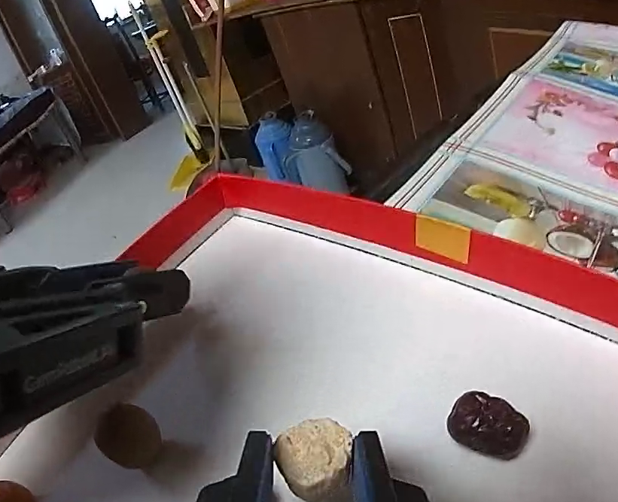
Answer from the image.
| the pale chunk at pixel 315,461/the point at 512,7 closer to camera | The pale chunk at pixel 315,461. |
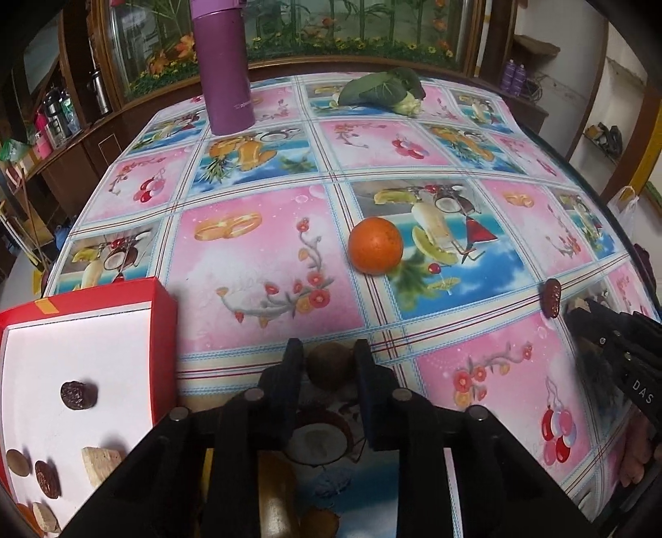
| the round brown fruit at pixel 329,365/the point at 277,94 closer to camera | The round brown fruit at pixel 329,365. |
